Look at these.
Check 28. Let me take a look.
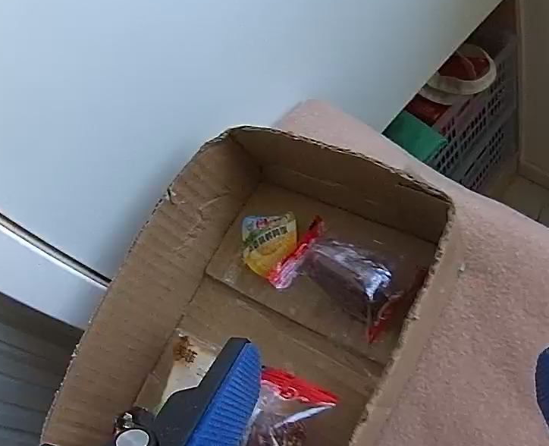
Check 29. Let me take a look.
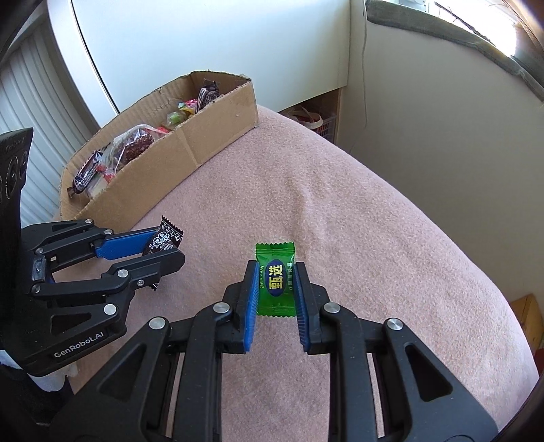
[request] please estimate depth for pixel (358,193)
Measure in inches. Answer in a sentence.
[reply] Pixel (358,193) sits 7.0 in from the camera.
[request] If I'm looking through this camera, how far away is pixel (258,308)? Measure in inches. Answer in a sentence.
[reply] The photo places pixel (258,308) at a depth of 4.4 in.
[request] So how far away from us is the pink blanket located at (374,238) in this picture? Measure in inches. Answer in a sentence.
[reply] The pink blanket located at (374,238) lies at roughly 6.0 in from the camera.
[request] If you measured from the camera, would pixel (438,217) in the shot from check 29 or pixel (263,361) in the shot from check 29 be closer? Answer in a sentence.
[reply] Comparing pixel (438,217) in the shot from check 29 and pixel (263,361) in the shot from check 29, the smaller distance from the camera belongs to pixel (263,361) in the shot from check 29.
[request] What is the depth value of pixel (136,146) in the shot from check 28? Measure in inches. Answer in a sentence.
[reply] Pixel (136,146) in the shot from check 28 sits 12.1 in from the camera.
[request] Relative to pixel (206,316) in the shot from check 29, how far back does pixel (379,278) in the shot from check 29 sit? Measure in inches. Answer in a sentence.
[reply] Compared with pixel (206,316) in the shot from check 29, pixel (379,278) in the shot from check 29 is farther from the lens by 2.5 in.
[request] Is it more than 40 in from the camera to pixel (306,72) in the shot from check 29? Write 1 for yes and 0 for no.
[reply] 0
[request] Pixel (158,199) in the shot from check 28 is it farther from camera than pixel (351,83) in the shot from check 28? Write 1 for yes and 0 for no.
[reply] 0
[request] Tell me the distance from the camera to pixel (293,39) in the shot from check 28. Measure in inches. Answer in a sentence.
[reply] From the lens, pixel (293,39) in the shot from check 28 is about 13.7 in away.
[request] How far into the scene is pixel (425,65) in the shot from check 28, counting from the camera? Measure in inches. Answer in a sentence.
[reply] The camera sees pixel (425,65) in the shot from check 28 at a depth of 18.8 in.
